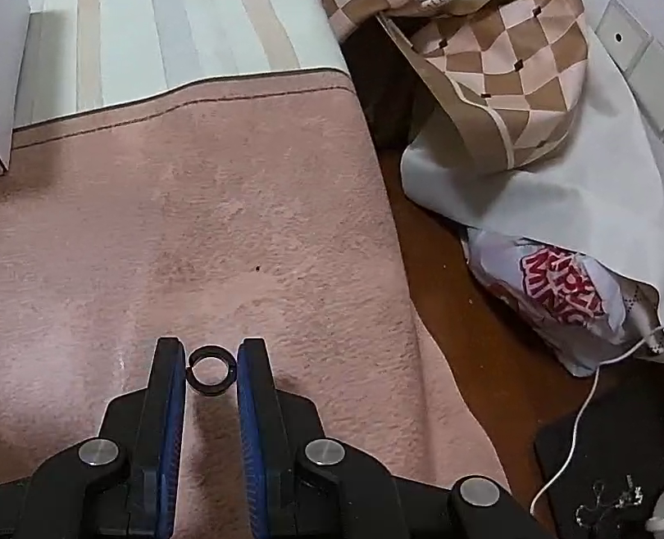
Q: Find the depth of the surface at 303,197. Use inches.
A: 7.0
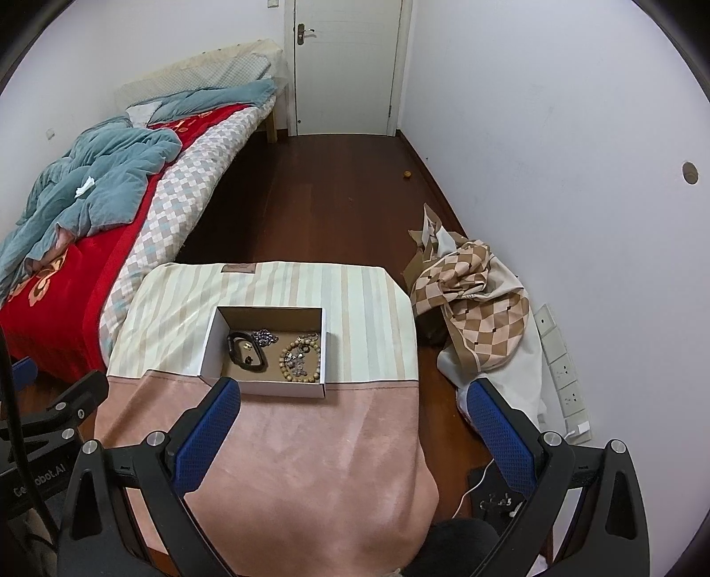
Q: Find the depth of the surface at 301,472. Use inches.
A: 13.0
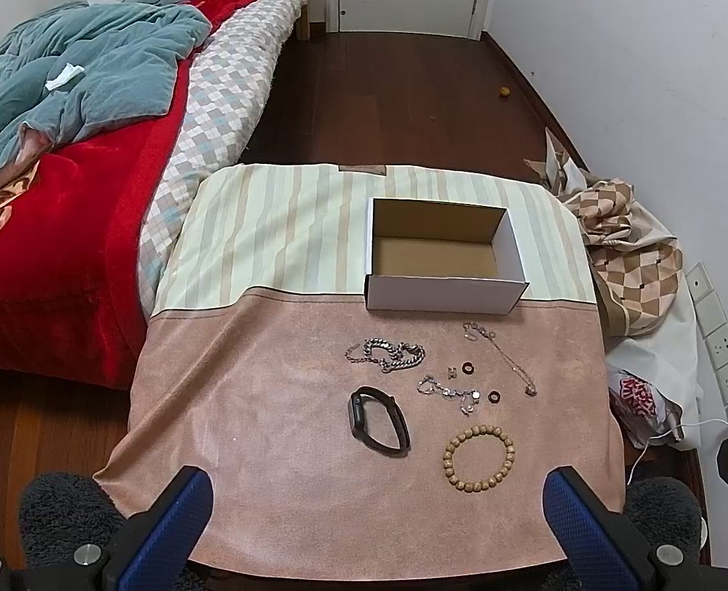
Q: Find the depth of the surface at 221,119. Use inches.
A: 27.9
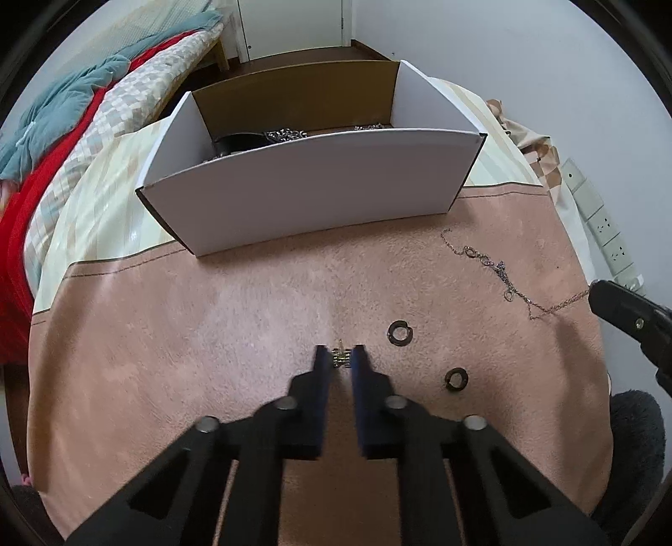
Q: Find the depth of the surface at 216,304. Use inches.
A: 5.7
